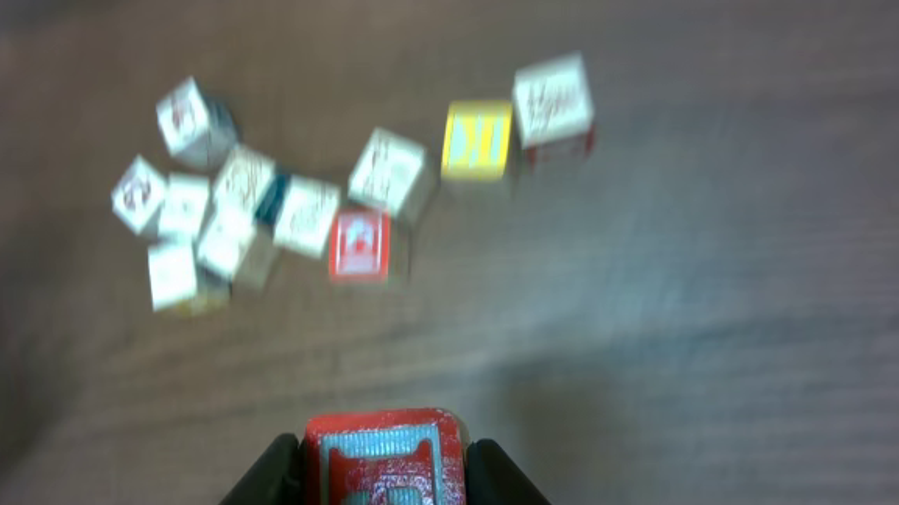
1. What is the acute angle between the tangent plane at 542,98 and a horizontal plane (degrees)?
1
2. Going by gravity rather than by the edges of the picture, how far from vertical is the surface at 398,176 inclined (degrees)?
88
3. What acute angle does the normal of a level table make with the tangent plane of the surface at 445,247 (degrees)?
90
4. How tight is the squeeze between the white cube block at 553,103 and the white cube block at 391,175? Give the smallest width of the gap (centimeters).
4.2
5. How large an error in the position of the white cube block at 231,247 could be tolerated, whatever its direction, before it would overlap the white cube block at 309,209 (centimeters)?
1.1
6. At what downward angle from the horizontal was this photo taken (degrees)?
71
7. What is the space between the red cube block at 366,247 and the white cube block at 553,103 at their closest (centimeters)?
6.6
